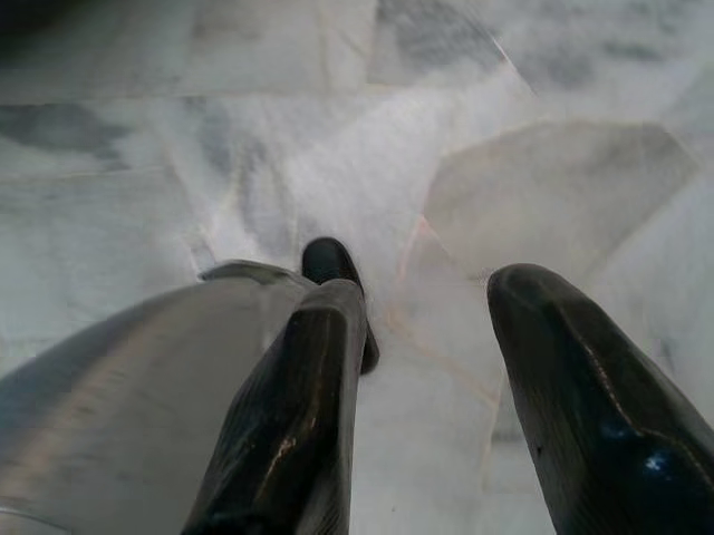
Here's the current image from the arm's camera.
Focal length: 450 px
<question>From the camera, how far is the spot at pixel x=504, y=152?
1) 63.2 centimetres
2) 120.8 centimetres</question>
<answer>1</answer>
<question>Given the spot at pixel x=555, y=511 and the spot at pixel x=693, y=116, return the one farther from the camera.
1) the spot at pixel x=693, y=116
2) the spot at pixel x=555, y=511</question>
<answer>1</answer>
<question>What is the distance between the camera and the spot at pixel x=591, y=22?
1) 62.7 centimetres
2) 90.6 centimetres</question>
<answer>1</answer>
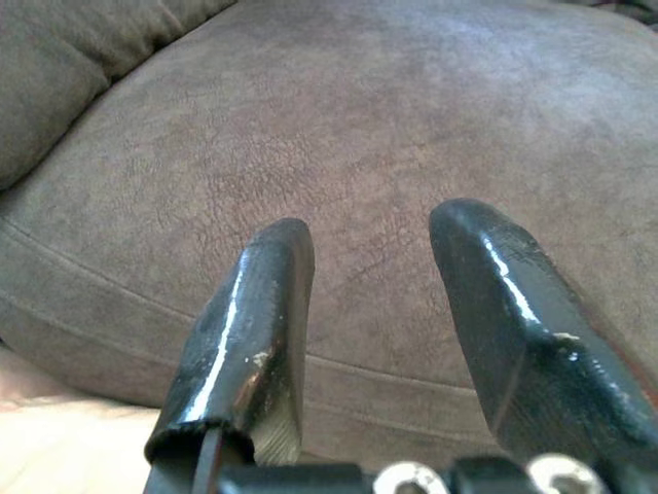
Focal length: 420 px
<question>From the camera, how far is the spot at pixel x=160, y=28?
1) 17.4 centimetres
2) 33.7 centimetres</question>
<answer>2</answer>
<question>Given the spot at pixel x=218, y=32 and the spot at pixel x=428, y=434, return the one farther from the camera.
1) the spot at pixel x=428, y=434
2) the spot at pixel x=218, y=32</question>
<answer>2</answer>
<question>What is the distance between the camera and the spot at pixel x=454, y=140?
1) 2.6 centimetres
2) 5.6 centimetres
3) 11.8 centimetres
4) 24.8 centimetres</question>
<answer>4</answer>
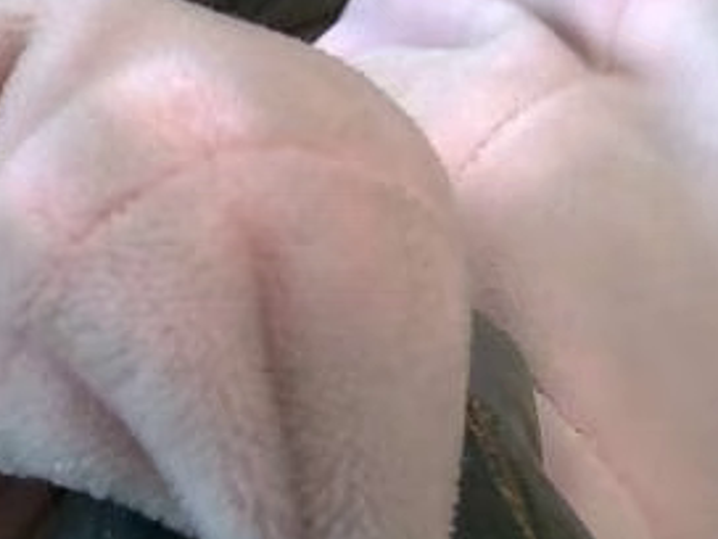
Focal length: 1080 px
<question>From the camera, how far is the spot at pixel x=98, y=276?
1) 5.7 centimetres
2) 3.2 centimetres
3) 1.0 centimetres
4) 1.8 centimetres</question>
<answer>1</answer>
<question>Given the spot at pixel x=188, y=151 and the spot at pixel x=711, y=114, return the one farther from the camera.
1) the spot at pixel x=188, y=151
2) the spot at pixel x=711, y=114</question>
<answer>2</answer>
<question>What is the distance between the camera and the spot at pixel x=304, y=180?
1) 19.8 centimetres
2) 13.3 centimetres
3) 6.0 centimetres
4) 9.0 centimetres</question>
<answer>3</answer>
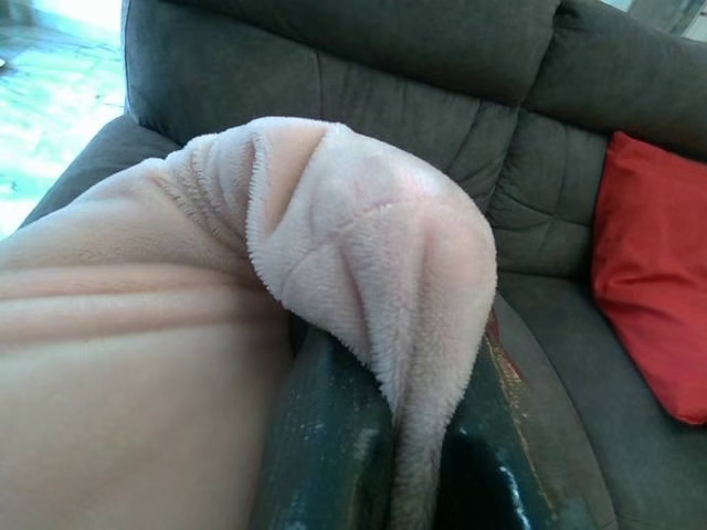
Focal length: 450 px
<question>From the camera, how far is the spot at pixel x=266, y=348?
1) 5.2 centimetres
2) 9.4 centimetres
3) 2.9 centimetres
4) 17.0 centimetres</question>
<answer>2</answer>
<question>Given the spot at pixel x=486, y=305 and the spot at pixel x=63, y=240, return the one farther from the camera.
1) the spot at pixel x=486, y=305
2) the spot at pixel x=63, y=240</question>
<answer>2</answer>
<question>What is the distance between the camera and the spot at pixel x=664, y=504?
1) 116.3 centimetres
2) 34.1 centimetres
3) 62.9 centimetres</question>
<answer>3</answer>
